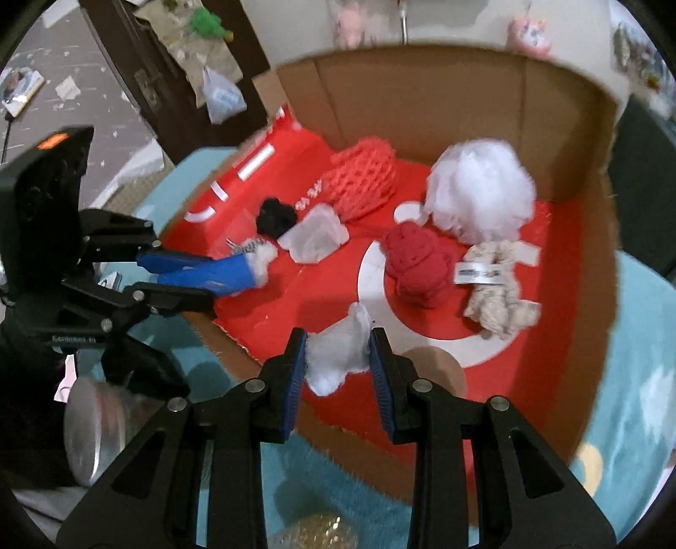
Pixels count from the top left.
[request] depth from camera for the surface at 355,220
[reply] 24.1 cm from the camera.
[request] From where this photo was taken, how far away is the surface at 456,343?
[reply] The camera is 16.2 cm from the surface at 456,343.
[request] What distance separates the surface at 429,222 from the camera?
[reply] Roughly 22.3 cm.
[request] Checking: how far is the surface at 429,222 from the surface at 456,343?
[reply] 11.2 cm or so.
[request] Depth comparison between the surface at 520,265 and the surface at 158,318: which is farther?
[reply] My answer is the surface at 158,318.
